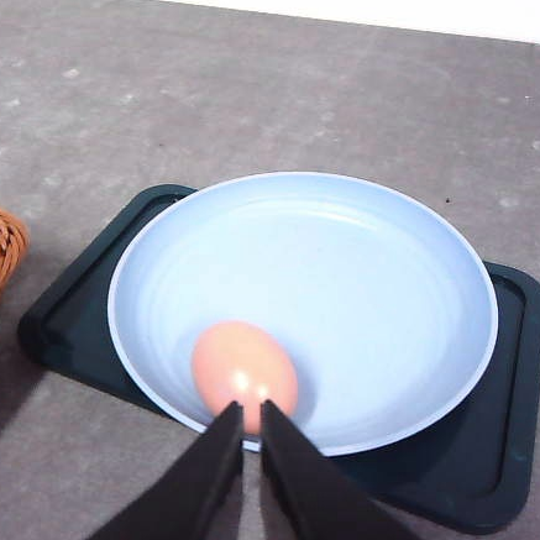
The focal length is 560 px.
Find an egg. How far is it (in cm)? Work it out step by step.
Location: (240, 363)
Opposite edges: (203, 397), (284, 350)
Span in pixels = sqrt((284 - 203)^2 + (397 - 350)^2) = 94 px
Real span: about 4.2 cm
Distance from the camera = focal length * real span / span in pixels = 560 * 4.2 / 94 = 25.0 cm
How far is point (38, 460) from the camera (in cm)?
26.0
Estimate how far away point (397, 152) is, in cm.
43.2
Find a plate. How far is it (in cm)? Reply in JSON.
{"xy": [375, 293], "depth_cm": 31.5}
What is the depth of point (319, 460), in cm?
9.5
